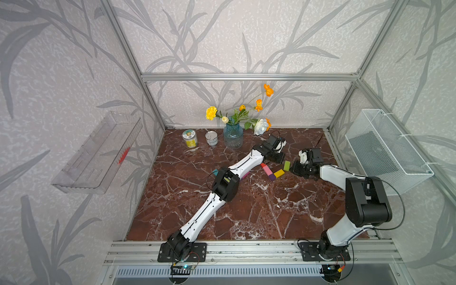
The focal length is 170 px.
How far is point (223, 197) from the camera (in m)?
0.69
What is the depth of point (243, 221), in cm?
83.7
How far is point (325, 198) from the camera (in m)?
0.90
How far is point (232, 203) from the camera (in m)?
0.89
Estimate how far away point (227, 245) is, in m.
0.78
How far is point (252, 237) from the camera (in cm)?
79.5
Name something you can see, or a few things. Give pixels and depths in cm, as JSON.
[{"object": "aluminium frame post", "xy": [152, 101], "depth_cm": 106.8}, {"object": "yellow green tin can", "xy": [190, 136], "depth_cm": 107.0}, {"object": "yellow orange flower bouquet", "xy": [260, 127], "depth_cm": 85.3}, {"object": "blue glass vase", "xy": [233, 134], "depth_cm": 104.9}, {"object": "white tin can", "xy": [211, 137], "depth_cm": 110.5}]
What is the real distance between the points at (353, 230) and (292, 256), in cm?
32.7
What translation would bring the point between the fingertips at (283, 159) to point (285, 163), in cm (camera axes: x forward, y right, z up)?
-0.4, 0.7, -2.5
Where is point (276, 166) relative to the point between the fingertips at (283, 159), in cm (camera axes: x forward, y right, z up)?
0.0, -4.4, -4.1
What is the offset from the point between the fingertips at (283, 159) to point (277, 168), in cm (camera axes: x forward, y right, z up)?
-0.7, -3.8, -5.0
